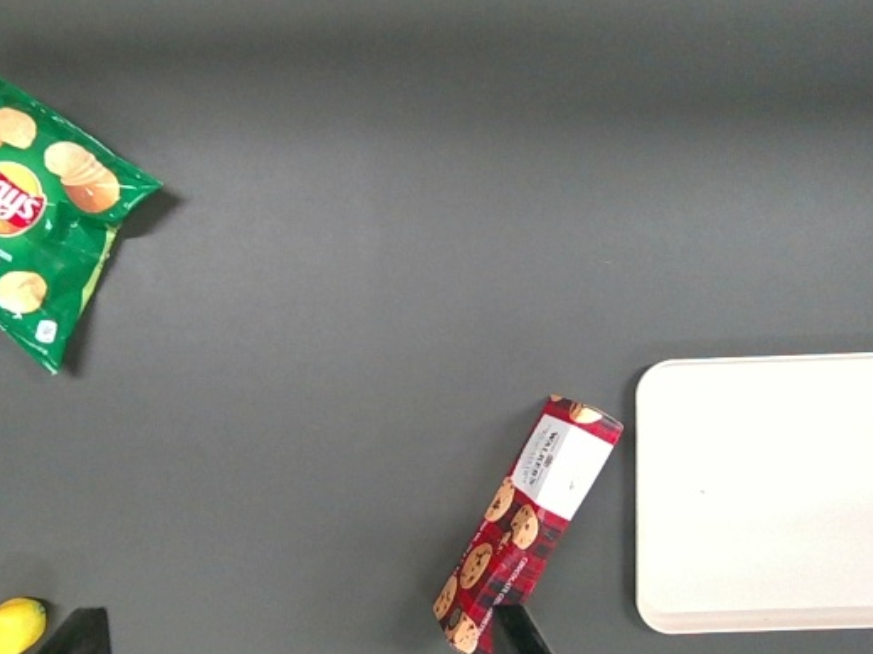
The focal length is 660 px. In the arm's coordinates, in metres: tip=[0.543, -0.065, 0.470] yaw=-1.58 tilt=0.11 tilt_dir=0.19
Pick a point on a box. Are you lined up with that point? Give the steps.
Box: pixel (528, 526)
Where the gripper would land: (338, 428)
Gap right in the picture ≈ 0.157 m
Gap up in the picture ≈ -0.075 m
Picture right, in the arm's axes = (cos(yaw), sin(yaw)) = (cos(-1.58), sin(-1.58)) = (-0.009, -1.000)
Picture up, in the arm's axes = (-sin(yaw), cos(yaw)) = (1.000, -0.009)
Move = gap right × picture right + gap up × picture up = 0.157 × (-0.009, -1.000) + (-0.075) × (1.000, -0.009) = (-0.076, -0.156) m
Goal = tip + move = (0.543, -0.065) + (-0.076, -0.156) = (0.467, -0.221) m
Length of the move = √((-0.076)² + (-0.156)²) = 0.174 m
Lined up (within 0.02 m)? 0.174 ≥ 0.02, so no
